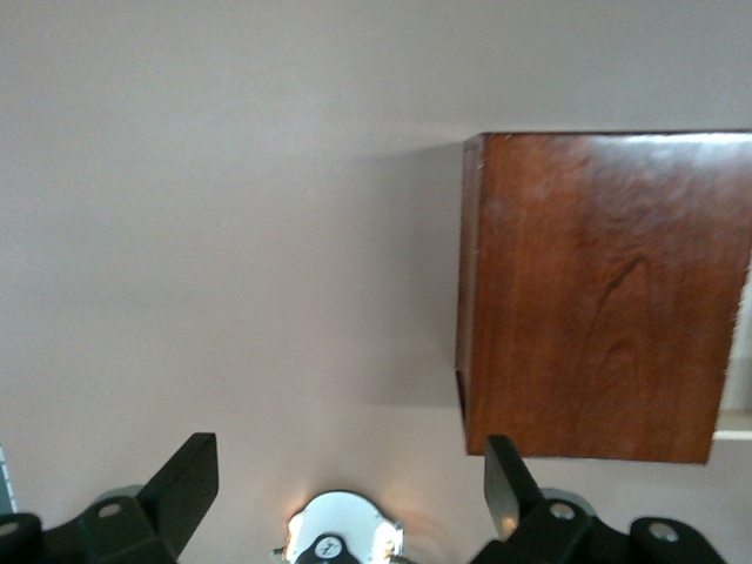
To line the gripper up with the wooden box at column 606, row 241, it needs to move 227 millimetres right.
The up/down offset of the wooden box from the tool axis, in the gripper's frame, is 82 millimetres up.
Only counting the approach direction, the wooden box is forward of the fingertip plane by 279 millimetres.
